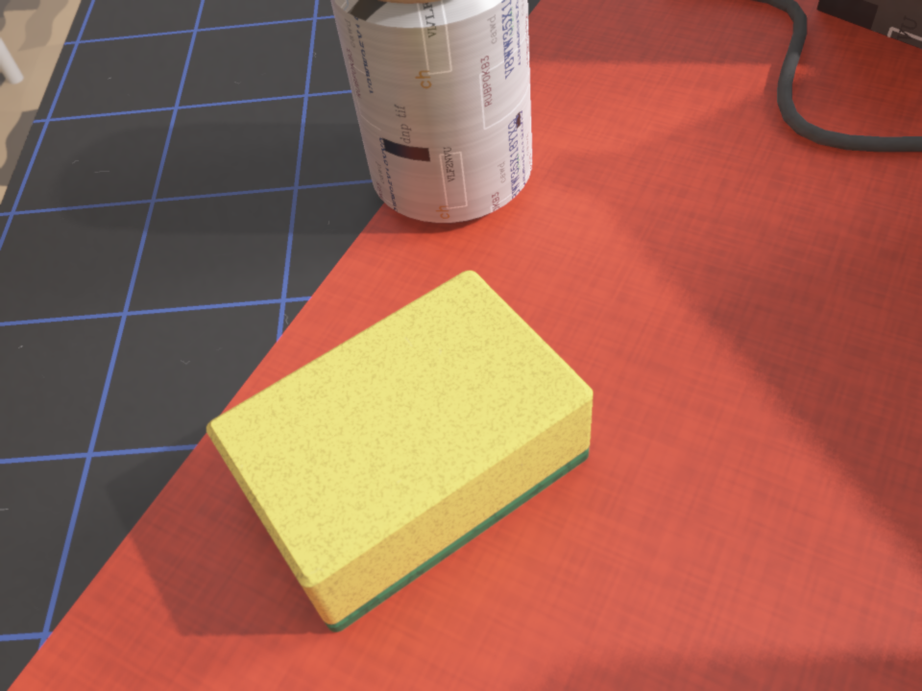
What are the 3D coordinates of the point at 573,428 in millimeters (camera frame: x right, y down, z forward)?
(32, 23, 247)

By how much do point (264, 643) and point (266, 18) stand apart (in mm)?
308

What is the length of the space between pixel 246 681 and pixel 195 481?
6.7cm

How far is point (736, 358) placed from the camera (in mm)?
286

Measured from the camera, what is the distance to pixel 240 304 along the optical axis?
0.320m

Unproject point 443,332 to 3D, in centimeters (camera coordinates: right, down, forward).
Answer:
(-0.5, -0.4, 25.7)

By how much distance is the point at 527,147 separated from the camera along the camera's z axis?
0.325m

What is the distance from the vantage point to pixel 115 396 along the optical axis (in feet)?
0.984

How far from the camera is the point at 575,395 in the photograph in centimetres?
24.0

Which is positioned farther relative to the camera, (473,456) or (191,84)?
(191,84)

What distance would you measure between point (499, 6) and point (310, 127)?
135 millimetres

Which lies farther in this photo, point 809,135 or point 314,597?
point 809,135

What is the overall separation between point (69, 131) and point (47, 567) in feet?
0.691

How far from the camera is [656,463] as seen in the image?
26.6 cm

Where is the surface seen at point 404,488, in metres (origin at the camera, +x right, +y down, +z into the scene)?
(-0.015, 0.037, 0.227)

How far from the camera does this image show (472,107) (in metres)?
0.287

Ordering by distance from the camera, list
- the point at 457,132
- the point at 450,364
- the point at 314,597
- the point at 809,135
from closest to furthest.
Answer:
the point at 314,597, the point at 450,364, the point at 457,132, the point at 809,135

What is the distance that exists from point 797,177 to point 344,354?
0.192 metres

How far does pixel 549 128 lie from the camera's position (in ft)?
1.187

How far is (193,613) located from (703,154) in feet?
0.813

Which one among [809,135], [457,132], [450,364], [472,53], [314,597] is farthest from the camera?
[809,135]

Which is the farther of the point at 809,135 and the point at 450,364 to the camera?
the point at 809,135

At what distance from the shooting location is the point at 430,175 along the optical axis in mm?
308
